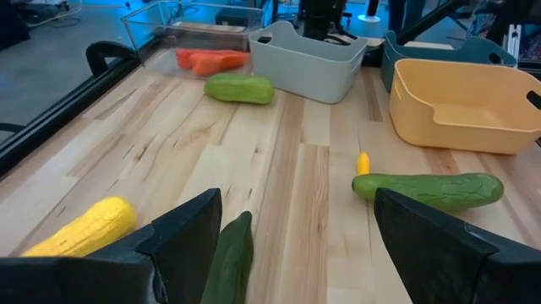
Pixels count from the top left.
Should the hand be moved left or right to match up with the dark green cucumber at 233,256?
left
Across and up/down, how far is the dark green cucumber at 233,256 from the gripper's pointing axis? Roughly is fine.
5cm left and 11cm down
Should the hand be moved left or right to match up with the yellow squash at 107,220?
left
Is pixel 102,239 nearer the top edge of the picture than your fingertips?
no
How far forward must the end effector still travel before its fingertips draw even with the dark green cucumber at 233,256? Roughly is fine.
10cm
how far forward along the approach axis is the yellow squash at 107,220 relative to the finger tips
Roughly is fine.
12cm
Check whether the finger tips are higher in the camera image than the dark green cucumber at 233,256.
yes
